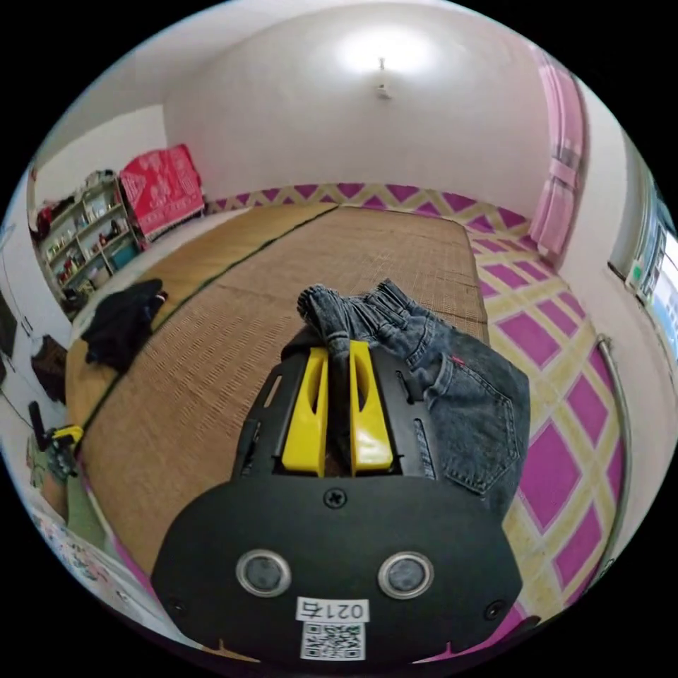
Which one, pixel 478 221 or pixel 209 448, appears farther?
pixel 478 221

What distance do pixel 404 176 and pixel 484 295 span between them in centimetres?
121.0

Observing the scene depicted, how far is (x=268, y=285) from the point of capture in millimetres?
642

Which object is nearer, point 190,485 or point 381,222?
point 190,485

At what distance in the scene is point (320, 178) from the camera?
1.364 meters

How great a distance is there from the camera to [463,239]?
0.926 meters

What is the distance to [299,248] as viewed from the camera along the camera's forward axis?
0.836 m

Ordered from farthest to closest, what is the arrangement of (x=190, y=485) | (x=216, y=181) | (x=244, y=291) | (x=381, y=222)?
(x=216, y=181), (x=381, y=222), (x=244, y=291), (x=190, y=485)

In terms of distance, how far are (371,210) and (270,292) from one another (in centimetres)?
112.6

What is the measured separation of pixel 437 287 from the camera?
60.8 cm

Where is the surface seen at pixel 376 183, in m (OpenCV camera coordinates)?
(0.268, -1.243, 1.251)

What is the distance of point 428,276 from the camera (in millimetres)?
651

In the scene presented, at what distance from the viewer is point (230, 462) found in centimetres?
28.9

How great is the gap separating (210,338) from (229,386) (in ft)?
0.614

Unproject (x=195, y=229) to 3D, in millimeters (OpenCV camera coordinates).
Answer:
(-1421, -1098, 1442)

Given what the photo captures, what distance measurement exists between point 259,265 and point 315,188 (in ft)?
4.071

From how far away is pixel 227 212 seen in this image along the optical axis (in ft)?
5.664

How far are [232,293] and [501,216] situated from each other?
1.790 meters

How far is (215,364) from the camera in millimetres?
435

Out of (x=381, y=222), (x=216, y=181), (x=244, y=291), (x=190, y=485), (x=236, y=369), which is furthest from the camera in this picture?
(x=216, y=181)

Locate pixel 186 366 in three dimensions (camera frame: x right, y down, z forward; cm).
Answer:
(-40.9, 6.0, 43.0)

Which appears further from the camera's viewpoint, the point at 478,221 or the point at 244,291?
the point at 478,221

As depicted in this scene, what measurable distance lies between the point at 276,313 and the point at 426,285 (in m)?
0.482
